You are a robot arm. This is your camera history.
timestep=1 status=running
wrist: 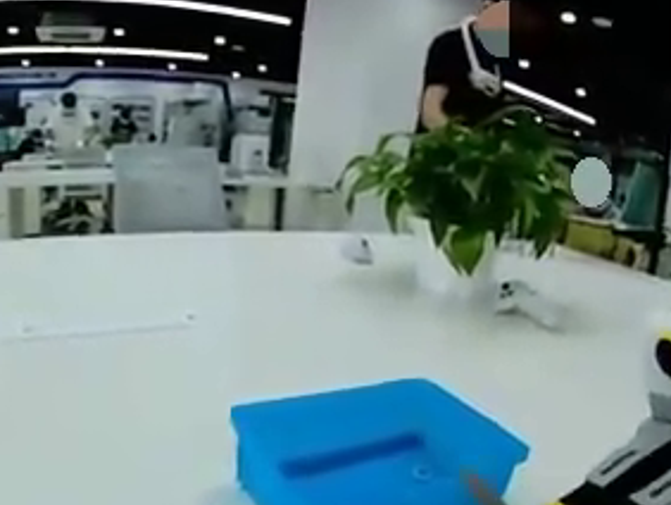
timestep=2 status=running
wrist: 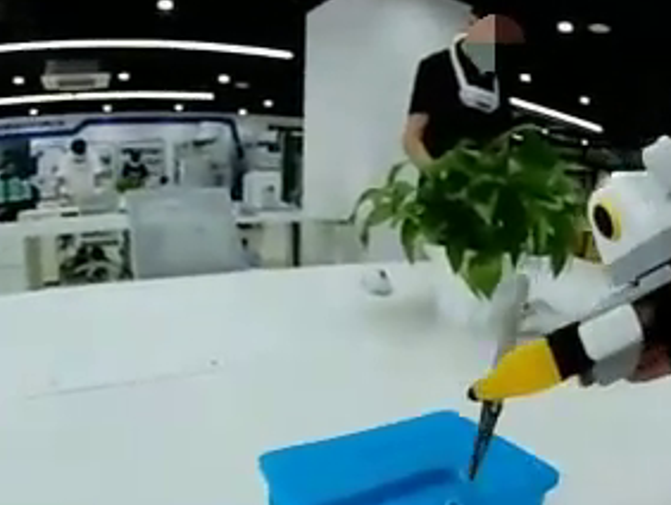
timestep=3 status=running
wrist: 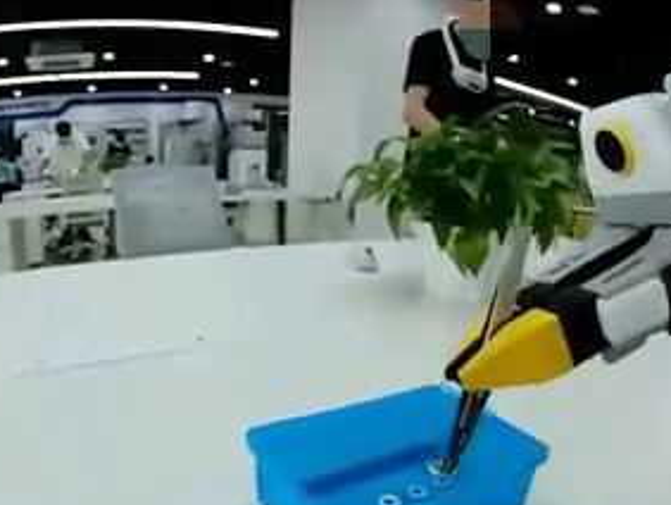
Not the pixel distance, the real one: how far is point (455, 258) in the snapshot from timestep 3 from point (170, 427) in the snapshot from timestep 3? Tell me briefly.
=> Looks like 51.0 cm.
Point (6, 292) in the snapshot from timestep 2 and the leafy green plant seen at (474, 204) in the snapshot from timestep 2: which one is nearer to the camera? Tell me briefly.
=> The leafy green plant seen at (474, 204) in the snapshot from timestep 2 is in front.
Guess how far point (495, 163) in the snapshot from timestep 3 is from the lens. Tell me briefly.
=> Roughly 71.6 cm from the viewpoint.
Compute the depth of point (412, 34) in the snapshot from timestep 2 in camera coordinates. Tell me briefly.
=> Looks like 314.2 cm.
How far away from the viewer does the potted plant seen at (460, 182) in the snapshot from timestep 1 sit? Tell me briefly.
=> About 73.2 cm from the camera.
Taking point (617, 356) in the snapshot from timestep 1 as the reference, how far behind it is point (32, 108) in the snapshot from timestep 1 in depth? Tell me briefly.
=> 368.6 cm more distance.
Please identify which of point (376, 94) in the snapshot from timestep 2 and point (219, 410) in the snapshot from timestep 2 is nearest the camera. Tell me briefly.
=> Point (219, 410) in the snapshot from timestep 2 is closer to the camera.
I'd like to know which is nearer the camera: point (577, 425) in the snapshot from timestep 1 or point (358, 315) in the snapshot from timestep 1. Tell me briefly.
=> Point (577, 425) in the snapshot from timestep 1, it seems.
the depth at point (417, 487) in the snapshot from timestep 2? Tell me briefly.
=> Roughly 35.2 cm from the viewpoint.
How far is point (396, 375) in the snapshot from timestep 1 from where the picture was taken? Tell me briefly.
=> 51.8 cm from the camera.
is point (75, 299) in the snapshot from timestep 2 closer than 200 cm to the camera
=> yes
